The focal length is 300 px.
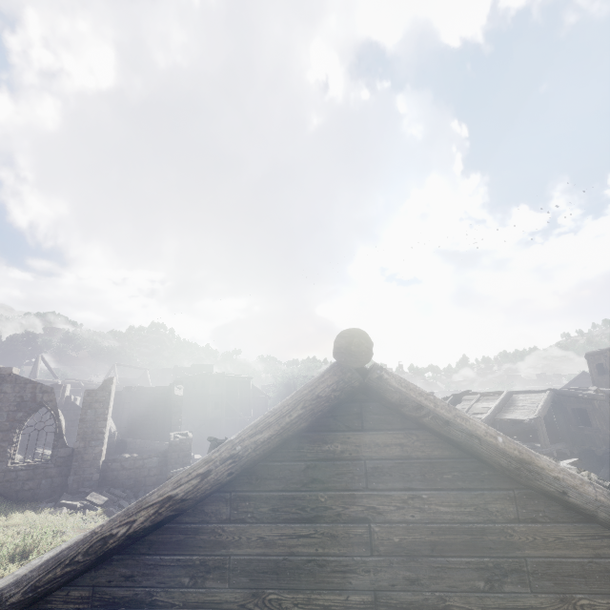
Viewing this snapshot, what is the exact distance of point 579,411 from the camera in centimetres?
1880

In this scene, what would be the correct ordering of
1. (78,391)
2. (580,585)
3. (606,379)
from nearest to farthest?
(580,585), (606,379), (78,391)

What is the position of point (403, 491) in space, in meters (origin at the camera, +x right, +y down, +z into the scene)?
(1.05, 1.97, 3.23)

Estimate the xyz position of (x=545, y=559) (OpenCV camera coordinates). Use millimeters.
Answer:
(2366, 2506, 2998)

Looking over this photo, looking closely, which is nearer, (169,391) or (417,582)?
(417,582)

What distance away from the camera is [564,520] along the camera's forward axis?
3.05 meters

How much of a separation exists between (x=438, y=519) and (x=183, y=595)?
278cm

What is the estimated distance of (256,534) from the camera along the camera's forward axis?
10.7 feet

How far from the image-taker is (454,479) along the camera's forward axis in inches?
127

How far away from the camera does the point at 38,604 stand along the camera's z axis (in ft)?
10.8

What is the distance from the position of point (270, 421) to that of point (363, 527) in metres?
1.45

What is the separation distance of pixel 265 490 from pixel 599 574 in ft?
11.0

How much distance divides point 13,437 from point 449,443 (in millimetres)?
21516

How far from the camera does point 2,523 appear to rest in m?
12.3

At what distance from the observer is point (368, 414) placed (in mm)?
3426

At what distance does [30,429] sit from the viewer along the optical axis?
87.5 ft

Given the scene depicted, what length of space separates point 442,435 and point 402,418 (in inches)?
16.6

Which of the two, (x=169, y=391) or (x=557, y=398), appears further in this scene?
(x=169, y=391)

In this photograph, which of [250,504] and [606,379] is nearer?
[250,504]

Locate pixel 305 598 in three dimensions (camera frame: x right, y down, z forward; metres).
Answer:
(0.00, 2.98, 3.10)

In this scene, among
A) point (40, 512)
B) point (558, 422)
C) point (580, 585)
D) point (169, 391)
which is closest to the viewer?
point (580, 585)

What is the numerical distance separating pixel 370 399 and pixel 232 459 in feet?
5.40

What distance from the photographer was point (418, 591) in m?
3.03
